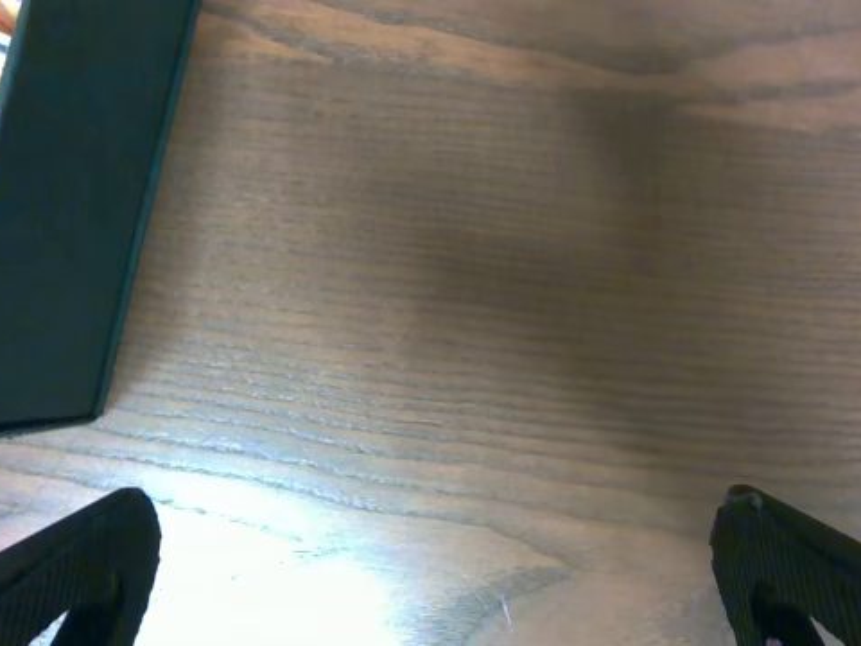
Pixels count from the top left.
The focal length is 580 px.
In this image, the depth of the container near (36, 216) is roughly 16.1 cm.
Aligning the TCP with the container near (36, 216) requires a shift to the left.
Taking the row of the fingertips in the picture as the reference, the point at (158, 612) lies below it.
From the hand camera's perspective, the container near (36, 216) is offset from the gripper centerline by 3.1 cm up.
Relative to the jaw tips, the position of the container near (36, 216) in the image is higher.
